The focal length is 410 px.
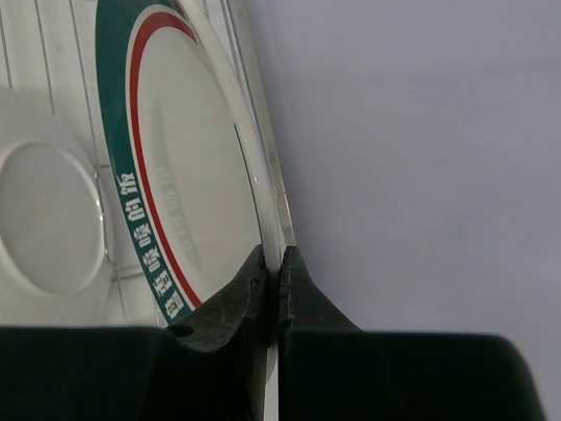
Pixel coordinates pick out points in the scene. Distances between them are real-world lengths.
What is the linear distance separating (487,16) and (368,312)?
33.0 cm

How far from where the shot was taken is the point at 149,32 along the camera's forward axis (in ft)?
0.57

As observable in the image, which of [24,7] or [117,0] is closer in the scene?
[117,0]

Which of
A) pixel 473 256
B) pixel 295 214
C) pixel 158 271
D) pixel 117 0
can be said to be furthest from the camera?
pixel 295 214

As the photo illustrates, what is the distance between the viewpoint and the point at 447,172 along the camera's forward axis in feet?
1.21

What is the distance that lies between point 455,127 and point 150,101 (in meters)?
0.27

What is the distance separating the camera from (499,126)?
32.3cm

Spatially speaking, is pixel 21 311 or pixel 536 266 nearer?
pixel 21 311

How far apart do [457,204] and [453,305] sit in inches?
3.94

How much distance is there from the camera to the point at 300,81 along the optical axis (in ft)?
1.68

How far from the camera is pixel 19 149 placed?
261 millimetres

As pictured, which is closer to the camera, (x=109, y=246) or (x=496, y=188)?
(x=496, y=188)

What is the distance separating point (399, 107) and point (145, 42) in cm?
28.3

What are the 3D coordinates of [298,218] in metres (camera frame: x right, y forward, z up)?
(0.025, 0.560, -0.011)

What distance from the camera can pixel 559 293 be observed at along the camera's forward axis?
12.19 inches

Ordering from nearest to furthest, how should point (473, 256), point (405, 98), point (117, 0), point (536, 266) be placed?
point (117, 0) < point (536, 266) < point (473, 256) < point (405, 98)

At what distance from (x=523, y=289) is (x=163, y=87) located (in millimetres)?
317

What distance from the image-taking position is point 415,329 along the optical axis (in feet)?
1.42

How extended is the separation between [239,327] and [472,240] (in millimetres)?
336

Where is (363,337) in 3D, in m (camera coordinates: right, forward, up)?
(0.007, 0.034, -0.010)

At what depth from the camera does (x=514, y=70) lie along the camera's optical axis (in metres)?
0.31

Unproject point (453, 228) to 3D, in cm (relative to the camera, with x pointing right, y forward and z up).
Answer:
(16.1, 37.4, -1.6)

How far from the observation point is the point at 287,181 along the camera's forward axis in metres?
0.57
